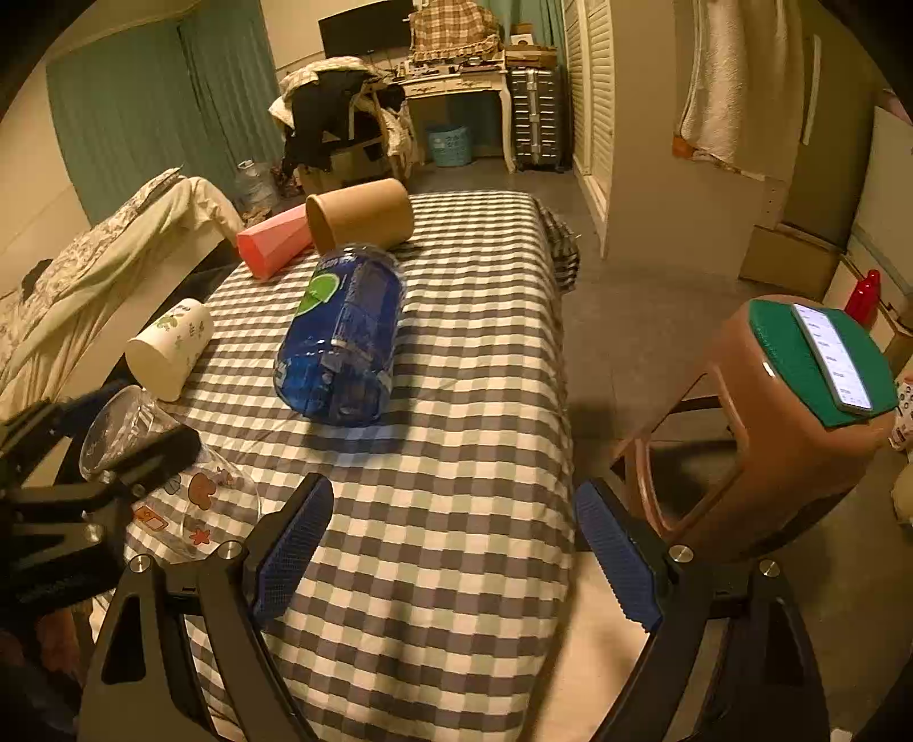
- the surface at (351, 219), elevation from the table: 0.06 m.
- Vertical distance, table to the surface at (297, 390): 0.04 m.
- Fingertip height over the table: 0.04 m.
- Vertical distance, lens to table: 0.16 m.
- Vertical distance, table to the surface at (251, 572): 0.09 m.
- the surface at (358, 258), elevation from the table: 0.06 m.
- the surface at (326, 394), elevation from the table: 0.03 m.
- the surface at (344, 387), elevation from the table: 0.04 m.
